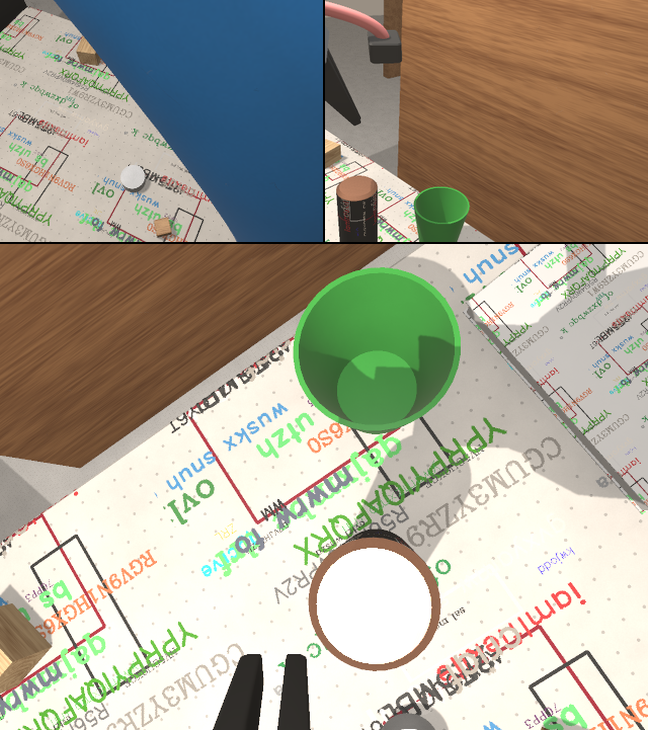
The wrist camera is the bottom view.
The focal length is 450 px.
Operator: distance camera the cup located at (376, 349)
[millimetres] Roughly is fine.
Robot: 315 mm
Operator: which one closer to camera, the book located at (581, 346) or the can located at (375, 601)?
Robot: the can
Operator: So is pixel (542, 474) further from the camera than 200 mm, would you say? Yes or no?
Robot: yes
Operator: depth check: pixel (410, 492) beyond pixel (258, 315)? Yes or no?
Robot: no
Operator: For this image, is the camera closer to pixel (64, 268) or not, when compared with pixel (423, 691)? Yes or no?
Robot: no
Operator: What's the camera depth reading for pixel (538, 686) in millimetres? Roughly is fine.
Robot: 293 mm
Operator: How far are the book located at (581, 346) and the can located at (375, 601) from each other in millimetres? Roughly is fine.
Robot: 227 mm
